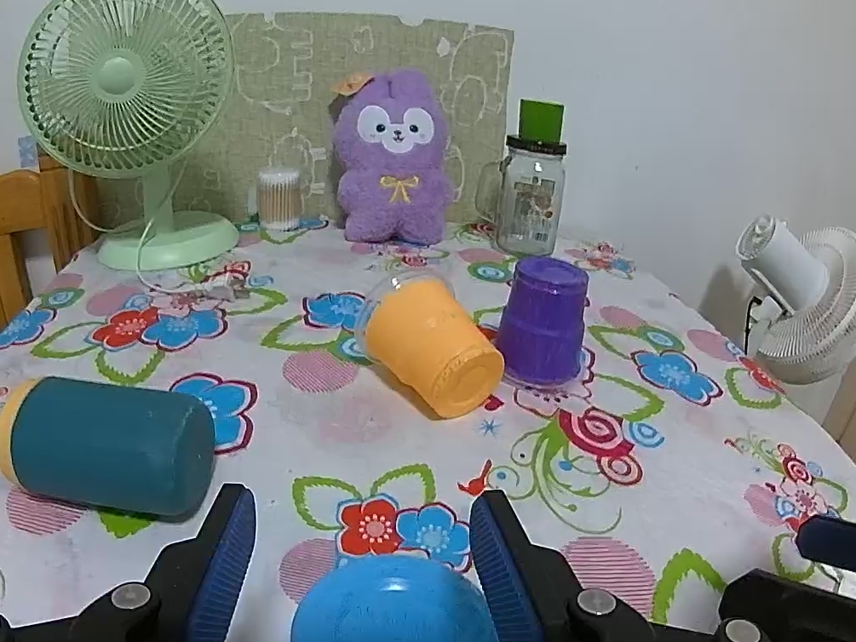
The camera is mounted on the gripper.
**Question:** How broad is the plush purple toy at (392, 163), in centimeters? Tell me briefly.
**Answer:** 12.7 cm or so.

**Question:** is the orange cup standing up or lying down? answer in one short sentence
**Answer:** the orange cup is lying on its side.

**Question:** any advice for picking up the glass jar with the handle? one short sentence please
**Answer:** grip it gently but firmly around the body, since glass can break if it's squeezed or dropped.

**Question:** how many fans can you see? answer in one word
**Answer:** two

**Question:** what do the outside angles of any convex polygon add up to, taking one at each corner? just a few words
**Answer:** 360 degrees

